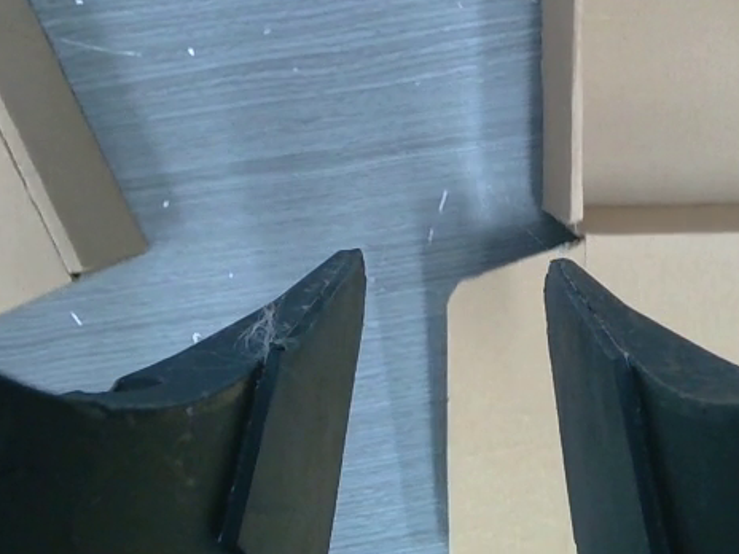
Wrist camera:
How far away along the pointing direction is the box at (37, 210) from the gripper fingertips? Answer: around 5.8 centimetres
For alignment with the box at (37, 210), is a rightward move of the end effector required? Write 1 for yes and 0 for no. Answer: 0
